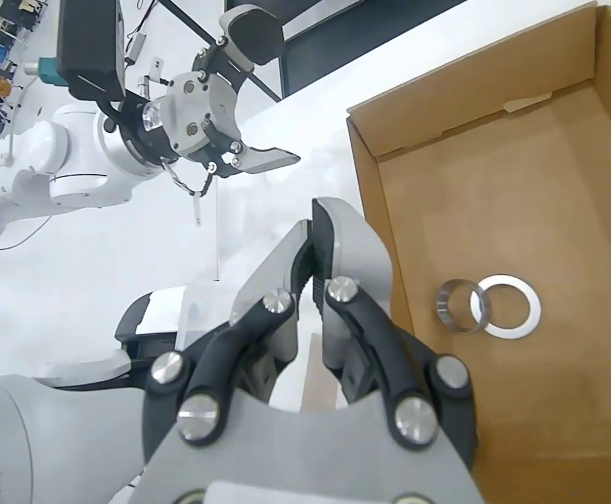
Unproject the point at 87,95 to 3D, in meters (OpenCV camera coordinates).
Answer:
(-0.144, -0.103, 0.175)

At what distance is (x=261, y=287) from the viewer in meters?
0.10

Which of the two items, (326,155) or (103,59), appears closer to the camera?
(103,59)

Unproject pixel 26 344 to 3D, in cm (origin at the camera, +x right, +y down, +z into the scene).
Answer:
(-220.2, 75.2, 222.7)

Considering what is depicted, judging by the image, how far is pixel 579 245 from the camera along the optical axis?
0.23 meters

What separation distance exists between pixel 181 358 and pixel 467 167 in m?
0.30

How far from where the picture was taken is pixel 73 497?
0.39 m

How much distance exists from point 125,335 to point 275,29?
1.17 metres

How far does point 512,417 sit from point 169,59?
2.46m

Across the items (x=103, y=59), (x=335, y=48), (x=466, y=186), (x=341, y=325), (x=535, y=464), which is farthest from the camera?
(x=335, y=48)

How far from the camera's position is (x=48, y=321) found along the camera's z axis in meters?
2.11

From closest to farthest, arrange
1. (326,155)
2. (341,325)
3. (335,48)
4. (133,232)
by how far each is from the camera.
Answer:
1. (341,325)
2. (326,155)
3. (335,48)
4. (133,232)

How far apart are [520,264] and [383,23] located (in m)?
1.29

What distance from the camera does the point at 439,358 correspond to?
0.08 metres

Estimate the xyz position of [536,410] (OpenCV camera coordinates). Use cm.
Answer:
(18.0, 12.4, 23.3)

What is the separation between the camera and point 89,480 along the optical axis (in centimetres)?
41.9

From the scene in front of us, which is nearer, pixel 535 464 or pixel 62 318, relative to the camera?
pixel 535 464

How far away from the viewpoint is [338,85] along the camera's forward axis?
0.37m

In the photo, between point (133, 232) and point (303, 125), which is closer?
point (303, 125)

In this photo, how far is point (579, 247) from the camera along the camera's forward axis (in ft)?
0.75

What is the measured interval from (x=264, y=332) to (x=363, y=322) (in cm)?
2.7

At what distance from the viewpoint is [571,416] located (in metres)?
0.22

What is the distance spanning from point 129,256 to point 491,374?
1.96 m
